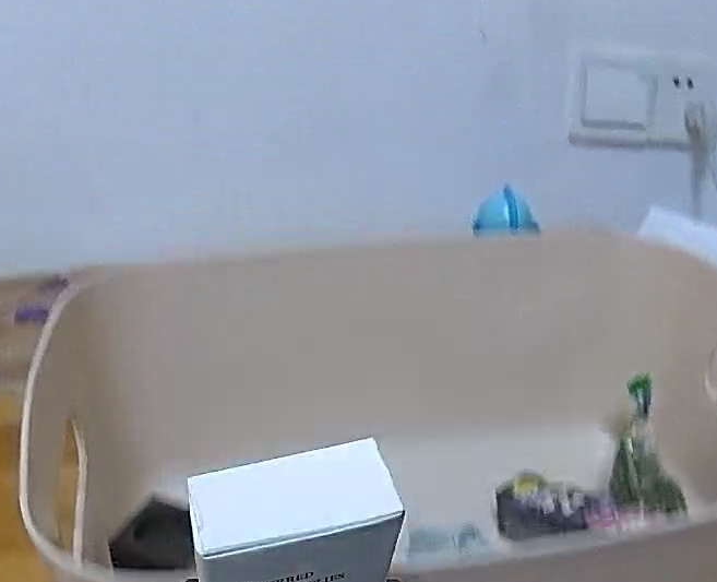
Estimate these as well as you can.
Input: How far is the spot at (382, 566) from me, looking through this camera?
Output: 12.0 centimeters
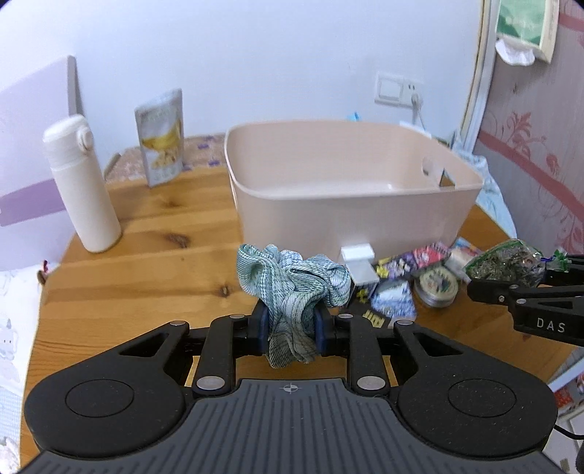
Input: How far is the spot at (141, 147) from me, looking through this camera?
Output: 38.7 centimeters
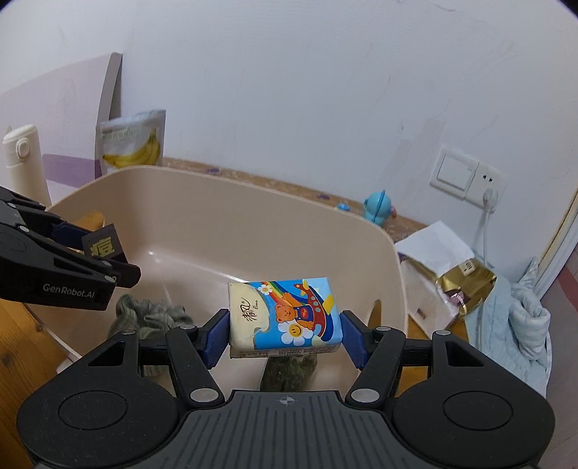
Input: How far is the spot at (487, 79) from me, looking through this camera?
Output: 35.9 centimeters
